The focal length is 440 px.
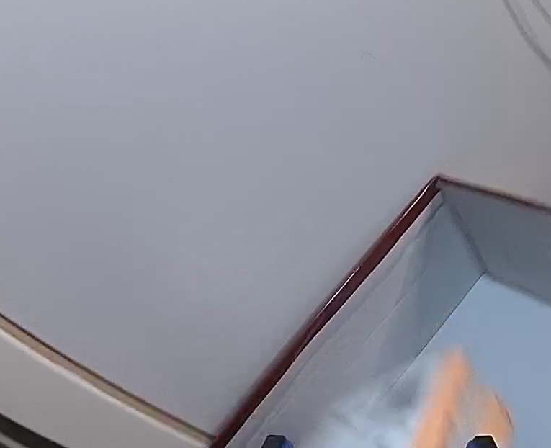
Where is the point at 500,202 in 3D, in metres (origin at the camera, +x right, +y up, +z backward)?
(0.122, 0.017, -0.225)

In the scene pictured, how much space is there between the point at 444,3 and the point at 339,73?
0.285ft

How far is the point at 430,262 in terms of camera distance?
281 mm

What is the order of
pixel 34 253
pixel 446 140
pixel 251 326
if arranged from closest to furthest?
pixel 34 253 < pixel 251 326 < pixel 446 140

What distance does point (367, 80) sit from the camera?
231 millimetres

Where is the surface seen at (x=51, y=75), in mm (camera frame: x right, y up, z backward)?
(-97, 67, -166)

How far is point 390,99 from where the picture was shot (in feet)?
0.79

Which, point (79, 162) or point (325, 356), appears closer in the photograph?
point (79, 162)

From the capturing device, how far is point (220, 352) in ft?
0.77

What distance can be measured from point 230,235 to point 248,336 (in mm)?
60

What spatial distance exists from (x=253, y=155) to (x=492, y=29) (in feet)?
0.59

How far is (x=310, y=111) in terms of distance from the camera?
222mm

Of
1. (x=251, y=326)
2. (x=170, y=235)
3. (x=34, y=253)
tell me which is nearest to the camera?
(x=34, y=253)

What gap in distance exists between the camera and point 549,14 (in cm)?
26.9

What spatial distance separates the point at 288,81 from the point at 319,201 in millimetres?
67

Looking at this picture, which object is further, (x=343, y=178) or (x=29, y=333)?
(x=343, y=178)

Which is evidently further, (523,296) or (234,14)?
(523,296)

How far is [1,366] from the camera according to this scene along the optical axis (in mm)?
175

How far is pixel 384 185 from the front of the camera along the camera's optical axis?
25.5 cm

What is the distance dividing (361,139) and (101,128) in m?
0.14

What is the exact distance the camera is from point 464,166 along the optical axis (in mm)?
278

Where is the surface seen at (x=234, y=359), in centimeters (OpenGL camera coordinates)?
(-2.4, -7.4, -24.1)

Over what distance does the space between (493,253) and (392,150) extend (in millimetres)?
105
